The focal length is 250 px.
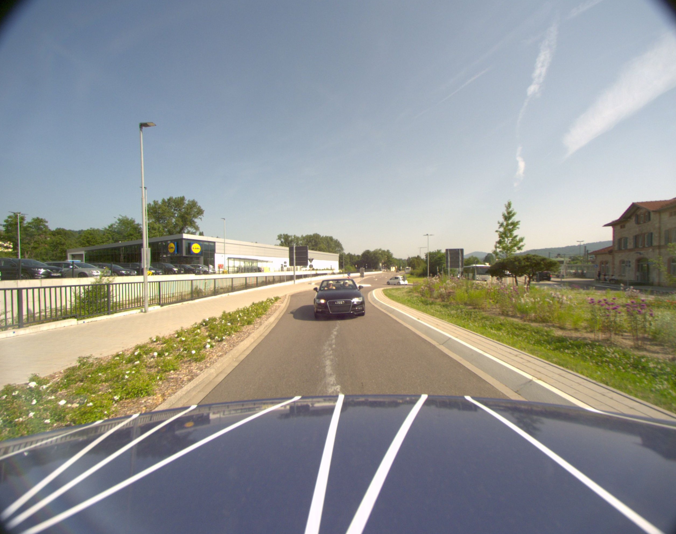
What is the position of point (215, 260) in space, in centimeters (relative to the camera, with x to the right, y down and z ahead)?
(-2385, -126, 4829)

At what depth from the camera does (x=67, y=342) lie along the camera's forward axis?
663 centimetres

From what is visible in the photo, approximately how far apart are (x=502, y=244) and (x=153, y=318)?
22503mm

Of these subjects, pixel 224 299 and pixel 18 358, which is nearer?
pixel 18 358

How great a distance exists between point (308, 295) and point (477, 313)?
1289cm

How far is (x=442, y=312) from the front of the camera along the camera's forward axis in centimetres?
957

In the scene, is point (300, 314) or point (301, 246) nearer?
point (300, 314)

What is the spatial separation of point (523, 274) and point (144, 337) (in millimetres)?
14878

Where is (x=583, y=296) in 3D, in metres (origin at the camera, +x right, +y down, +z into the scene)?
(14.49, 1.78, 14.21)

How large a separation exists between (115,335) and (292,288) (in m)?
19.7

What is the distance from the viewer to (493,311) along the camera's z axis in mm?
8734

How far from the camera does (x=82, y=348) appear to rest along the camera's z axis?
610 cm

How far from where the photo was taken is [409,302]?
1342cm

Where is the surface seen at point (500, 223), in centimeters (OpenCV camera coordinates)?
(1229, -325, 1844)

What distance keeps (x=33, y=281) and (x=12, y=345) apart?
13.4 m

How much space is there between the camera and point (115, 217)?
248 feet

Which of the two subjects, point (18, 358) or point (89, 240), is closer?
point (18, 358)

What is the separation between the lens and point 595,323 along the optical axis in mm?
5273

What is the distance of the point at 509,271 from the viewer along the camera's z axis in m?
12.3

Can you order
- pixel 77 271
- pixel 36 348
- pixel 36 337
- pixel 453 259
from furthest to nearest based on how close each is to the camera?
pixel 453 259
pixel 77 271
pixel 36 337
pixel 36 348

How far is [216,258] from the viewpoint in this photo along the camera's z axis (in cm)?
4875

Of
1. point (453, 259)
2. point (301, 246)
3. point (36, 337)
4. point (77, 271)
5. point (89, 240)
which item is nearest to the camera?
point (36, 337)

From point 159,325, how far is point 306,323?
515 cm
